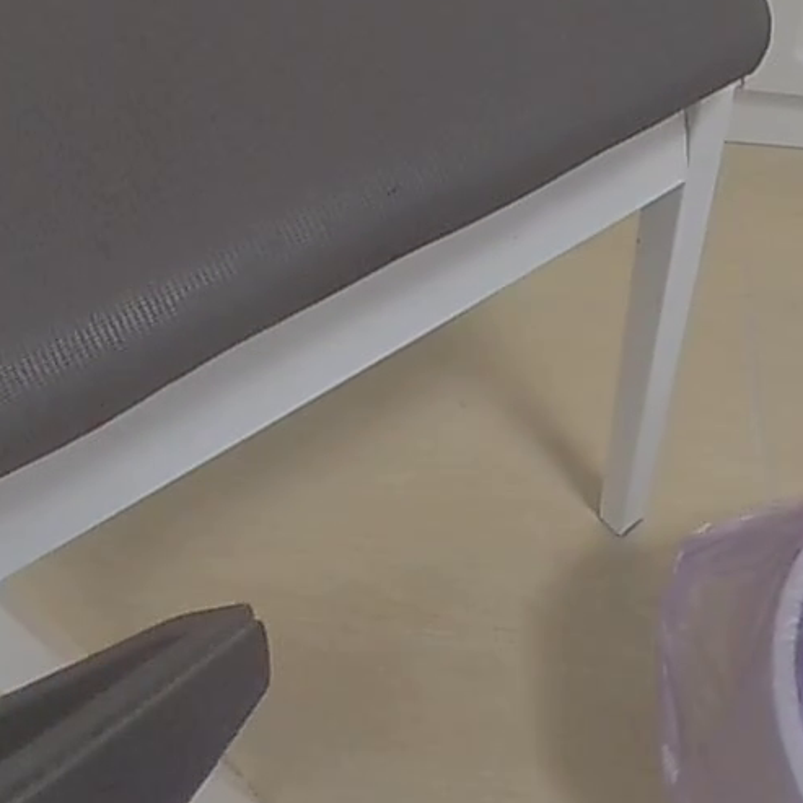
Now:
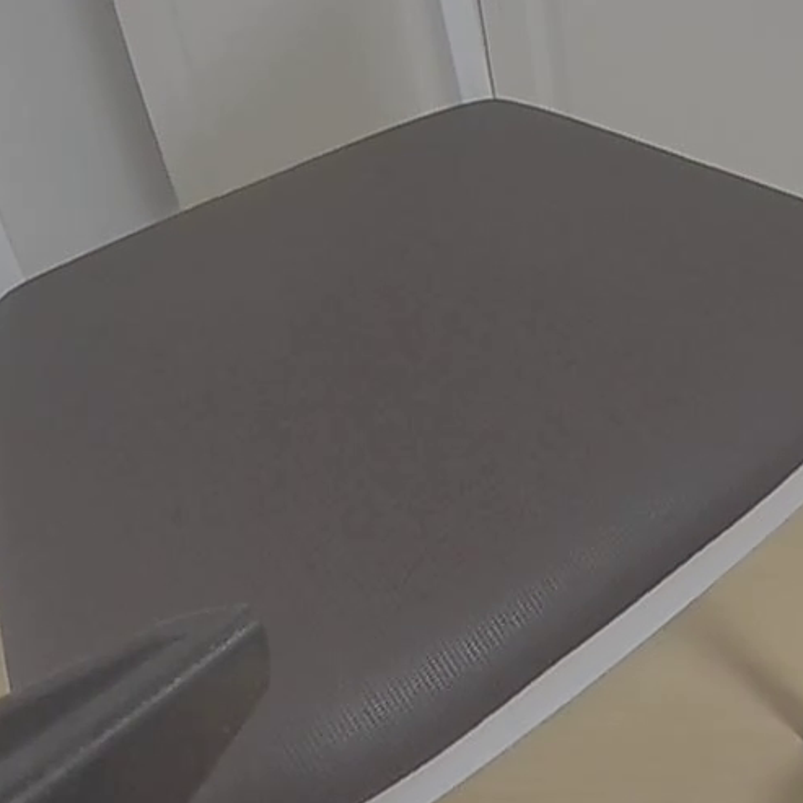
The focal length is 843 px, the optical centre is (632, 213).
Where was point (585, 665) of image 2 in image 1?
[314, 370]
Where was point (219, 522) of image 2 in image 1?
out of view
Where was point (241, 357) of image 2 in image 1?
out of view
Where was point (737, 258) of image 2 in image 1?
out of view
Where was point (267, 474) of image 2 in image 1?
out of view
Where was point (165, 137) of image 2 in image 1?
out of view
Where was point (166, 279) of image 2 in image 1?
out of view
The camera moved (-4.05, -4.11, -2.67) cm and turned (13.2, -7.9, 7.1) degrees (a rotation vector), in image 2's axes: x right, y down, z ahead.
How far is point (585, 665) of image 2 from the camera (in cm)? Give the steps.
Match in image 1: (314, 370)
Lens distortion: too large to triangulate
Estimated depth ≈ 28.2 cm
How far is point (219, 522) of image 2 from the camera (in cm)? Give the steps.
Match in image 1: out of view, so can't triangulate
Estimated depth ≈ 25.5 cm
